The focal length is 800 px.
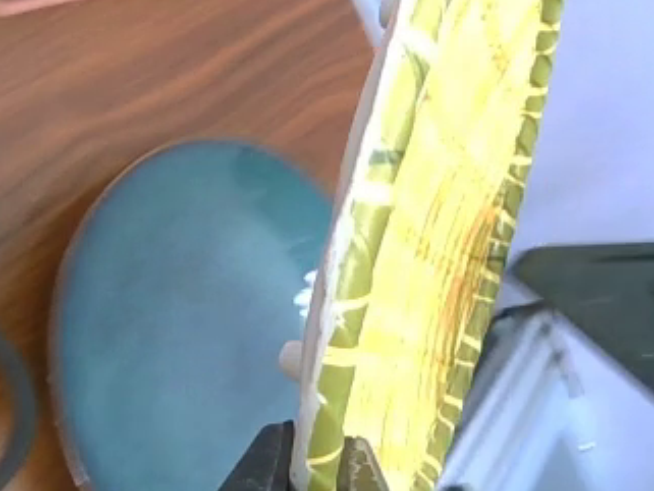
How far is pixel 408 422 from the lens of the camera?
0.20m

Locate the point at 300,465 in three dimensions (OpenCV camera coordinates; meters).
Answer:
(-0.004, 0.032, 0.114)

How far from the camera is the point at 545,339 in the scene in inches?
26.36

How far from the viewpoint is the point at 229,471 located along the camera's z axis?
11.5 cm

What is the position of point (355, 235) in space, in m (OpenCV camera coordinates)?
(0.004, -0.001, 0.112)

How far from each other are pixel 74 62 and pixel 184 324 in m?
0.13

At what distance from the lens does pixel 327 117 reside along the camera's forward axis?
502 mm

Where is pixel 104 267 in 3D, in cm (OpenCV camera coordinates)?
(-9.0, 1.0, 32.9)

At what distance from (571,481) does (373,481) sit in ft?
2.00

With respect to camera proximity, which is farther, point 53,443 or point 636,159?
point 636,159

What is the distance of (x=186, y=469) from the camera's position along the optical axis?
0.36m

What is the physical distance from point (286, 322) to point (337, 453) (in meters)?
0.31

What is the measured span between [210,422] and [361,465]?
0.889 ft

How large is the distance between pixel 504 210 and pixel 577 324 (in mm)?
41

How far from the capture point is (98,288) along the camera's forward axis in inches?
12.82

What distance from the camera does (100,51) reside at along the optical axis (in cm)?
38.2

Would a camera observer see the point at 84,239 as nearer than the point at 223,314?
Yes

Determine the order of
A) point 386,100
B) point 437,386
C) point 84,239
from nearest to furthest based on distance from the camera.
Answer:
point 386,100 → point 437,386 → point 84,239

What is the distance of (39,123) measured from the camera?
35.2 cm

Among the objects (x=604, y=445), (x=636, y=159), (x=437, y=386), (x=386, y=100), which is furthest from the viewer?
(x=604, y=445)

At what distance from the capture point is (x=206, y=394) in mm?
376

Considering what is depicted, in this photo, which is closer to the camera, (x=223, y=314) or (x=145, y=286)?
(x=145, y=286)

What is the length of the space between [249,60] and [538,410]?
368mm
